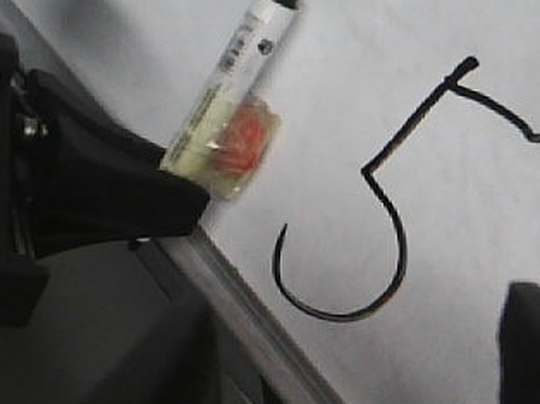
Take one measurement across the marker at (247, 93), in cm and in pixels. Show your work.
Actual size ≈ 7.8 cm
Endpoints: (198, 182), (296, 9)
Size in pixels = √((296 - 198)² + (182 - 9)²) = 199 px
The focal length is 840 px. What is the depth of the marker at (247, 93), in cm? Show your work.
Depth = focal length × actual size / size in pixels = 840 × 7.8 / 199 = 32.9 cm
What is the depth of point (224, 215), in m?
0.352
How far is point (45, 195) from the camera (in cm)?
27.6
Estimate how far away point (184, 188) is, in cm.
31.2
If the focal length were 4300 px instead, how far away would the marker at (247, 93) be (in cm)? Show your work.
Depth = focal length × actual size / size in pixels = 4300 × 7.8 / 199 = 168.5 cm
